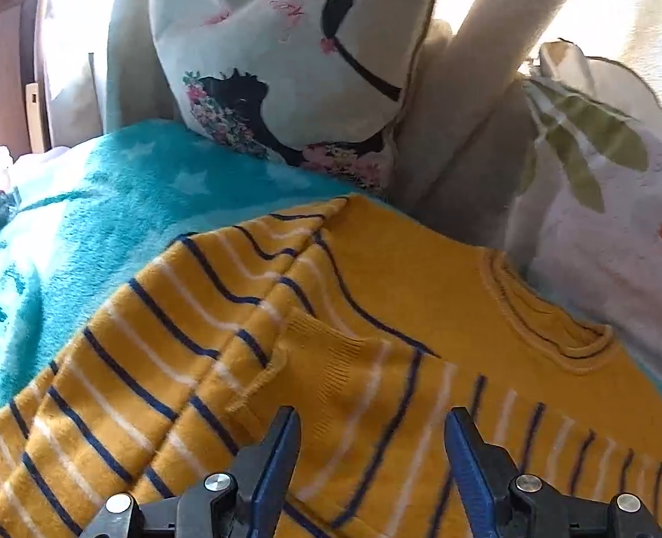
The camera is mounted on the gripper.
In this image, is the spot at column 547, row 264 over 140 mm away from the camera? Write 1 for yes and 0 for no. 1
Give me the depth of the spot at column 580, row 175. 212 mm
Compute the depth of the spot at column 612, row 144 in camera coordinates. 179 mm
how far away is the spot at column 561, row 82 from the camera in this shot 193 mm
